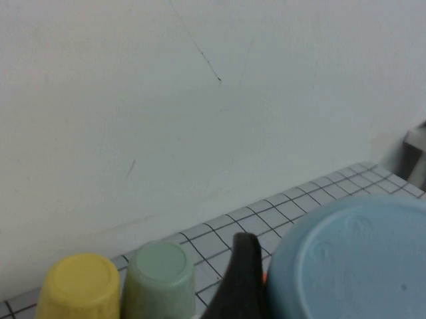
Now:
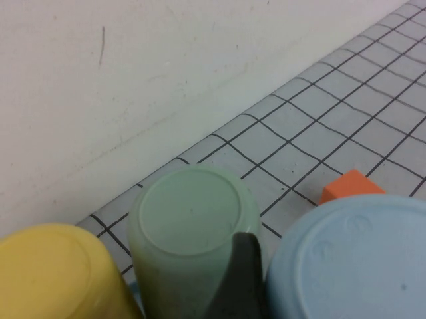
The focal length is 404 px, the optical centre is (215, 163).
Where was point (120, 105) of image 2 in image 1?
[128, 201]
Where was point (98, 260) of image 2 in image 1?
[114, 273]
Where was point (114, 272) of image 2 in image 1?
[120, 281]
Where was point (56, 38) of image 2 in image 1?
[108, 159]
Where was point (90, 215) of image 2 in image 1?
hidden
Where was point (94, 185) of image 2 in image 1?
[95, 249]
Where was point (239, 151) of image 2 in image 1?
[195, 248]
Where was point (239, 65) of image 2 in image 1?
[207, 191]
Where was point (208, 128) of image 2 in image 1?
[178, 228]
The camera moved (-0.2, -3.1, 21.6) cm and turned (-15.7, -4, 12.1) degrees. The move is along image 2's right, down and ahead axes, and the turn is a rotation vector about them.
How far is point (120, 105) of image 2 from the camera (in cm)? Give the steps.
Match in image 1: (128, 201)
Lens distortion: small
With the camera's turn undone = (128, 201) rotated by (15.7, 4, -12.1) degrees = (155, 105)
Disparity in x = 155 - 120 = 35 px
Pixels from centre = 155 - 215 = -60 px
Depth = (focal length * move right - pixels from centre * move ahead) / disparity = (404 * (-0.2) - (-60) * 21.6) / 35 = (-80.8 - (-1296)) / 35 = 1215.2 / 35 = 34.7 cm
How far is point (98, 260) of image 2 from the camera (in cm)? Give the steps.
Match in image 1: (114, 273)
Lens distortion: small
With the camera's turn undone = (114, 273) rotated by (15.7, 4, -12.1) degrees = (159, 174)
Disparity in y = 174 - 260 = -86 px
Pixels from centre = 174 - 163 = 11 px
Depth = (focal length * move down - pixels from centre * move ahead) / disparity = (404 * (-3.1) - 11 * 21.6) / (-86) = (-1252.4 - 237.6) / (-86) = -1490 / (-86) = 17.3 cm
